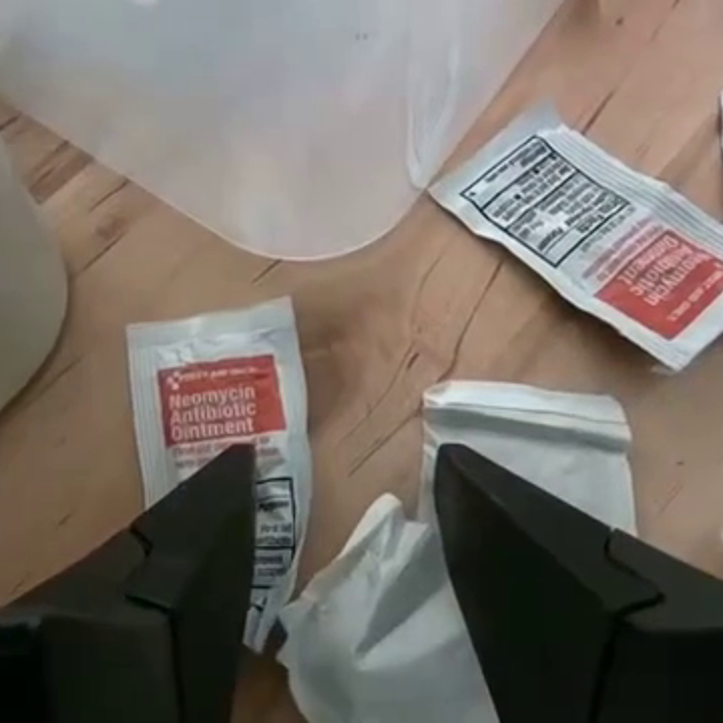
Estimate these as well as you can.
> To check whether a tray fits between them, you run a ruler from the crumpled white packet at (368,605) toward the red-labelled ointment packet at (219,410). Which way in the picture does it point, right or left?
Left.
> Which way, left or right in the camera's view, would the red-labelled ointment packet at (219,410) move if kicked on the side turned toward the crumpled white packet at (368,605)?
Left.
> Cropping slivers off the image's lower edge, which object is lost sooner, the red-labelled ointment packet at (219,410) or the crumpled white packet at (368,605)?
The crumpled white packet.
